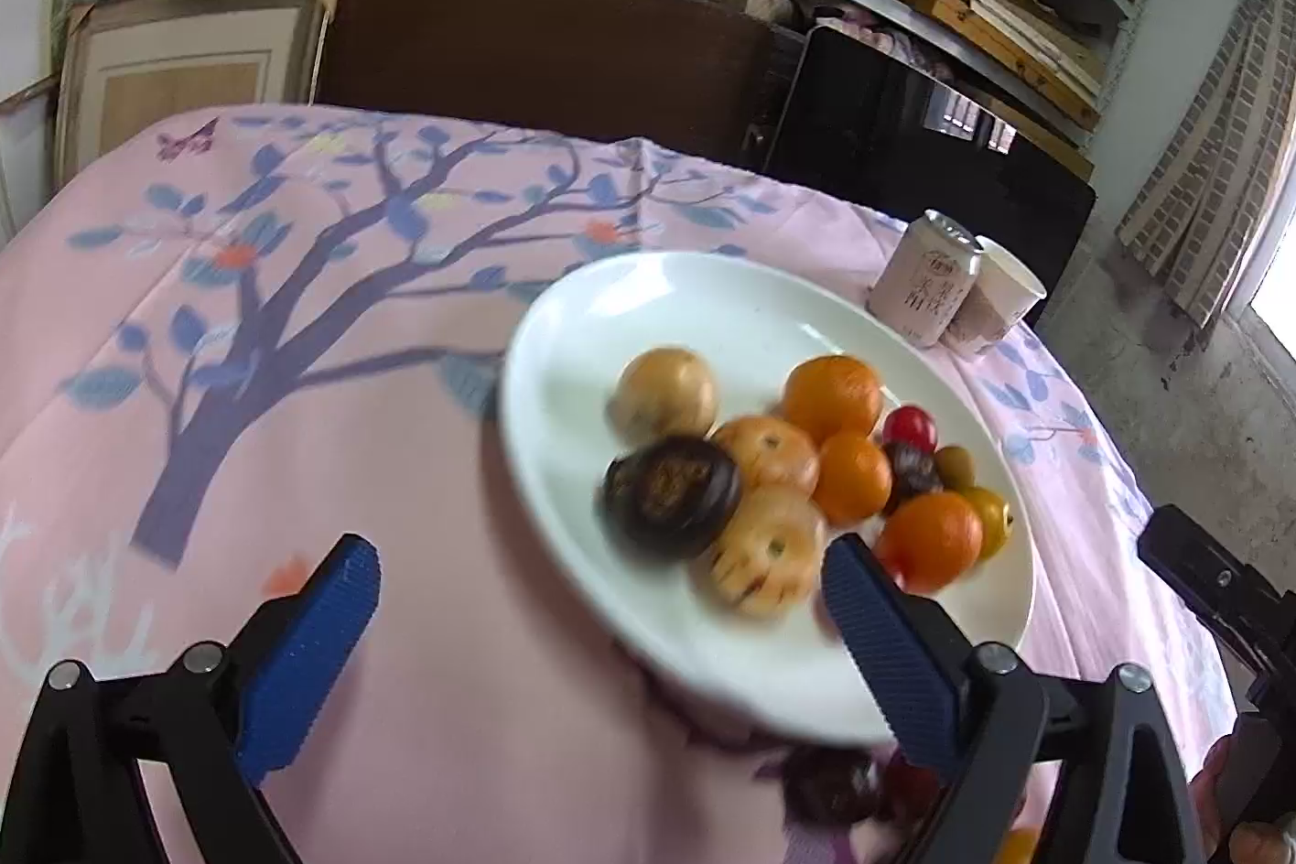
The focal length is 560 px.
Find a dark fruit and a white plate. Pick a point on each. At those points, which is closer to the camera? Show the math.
Dark fruit: at (670, 496), depth ≈ 17.6 cm
White plate: at (609, 334), depth ≈ 25.9 cm
Compare the depths: 17.6 < 25.9
Closer: dark fruit
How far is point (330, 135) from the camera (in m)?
0.37
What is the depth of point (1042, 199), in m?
1.01
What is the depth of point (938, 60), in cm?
101.2
